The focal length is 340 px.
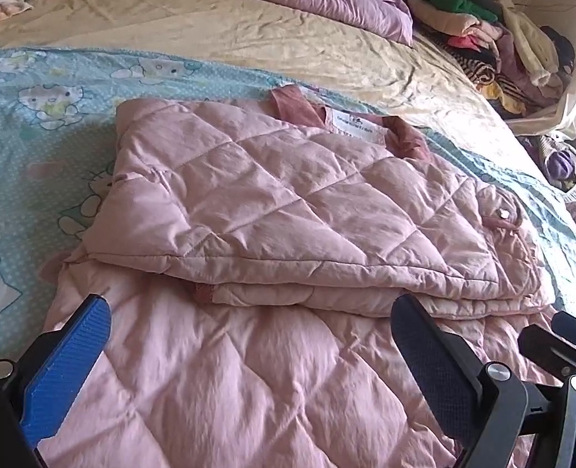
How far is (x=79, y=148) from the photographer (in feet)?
0.941

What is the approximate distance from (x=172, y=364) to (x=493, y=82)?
1816mm

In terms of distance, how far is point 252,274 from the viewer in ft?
0.672

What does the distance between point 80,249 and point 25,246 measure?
5.7cm

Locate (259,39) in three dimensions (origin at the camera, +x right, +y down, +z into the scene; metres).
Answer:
(-0.051, -0.406, 0.636)

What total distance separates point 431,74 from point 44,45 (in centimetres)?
100.3

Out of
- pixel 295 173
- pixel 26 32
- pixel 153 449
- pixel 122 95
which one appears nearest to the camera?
pixel 153 449

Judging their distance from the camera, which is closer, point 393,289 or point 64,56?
point 393,289

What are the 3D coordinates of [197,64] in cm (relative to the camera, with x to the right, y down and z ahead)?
(-12.8, -24.5, 44.3)

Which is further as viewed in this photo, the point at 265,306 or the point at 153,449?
the point at 265,306

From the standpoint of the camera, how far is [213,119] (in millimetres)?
275

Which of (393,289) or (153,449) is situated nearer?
(153,449)

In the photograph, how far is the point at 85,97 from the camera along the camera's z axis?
0.335 meters

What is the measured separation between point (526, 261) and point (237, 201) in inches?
12.19

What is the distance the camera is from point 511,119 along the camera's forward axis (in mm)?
1458

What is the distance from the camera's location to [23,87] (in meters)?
0.315

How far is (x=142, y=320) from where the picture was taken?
18.6 cm

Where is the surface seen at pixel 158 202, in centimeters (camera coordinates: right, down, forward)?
(-8.2, -1.9, 20.8)

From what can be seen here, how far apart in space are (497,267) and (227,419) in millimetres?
285

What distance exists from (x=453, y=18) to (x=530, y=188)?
1173mm

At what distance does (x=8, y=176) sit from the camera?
9.33 inches

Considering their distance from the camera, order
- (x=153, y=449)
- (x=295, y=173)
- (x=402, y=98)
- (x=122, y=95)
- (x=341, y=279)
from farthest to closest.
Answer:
(x=402, y=98), (x=122, y=95), (x=295, y=173), (x=341, y=279), (x=153, y=449)

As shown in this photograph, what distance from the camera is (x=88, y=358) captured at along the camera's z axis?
0.085 metres
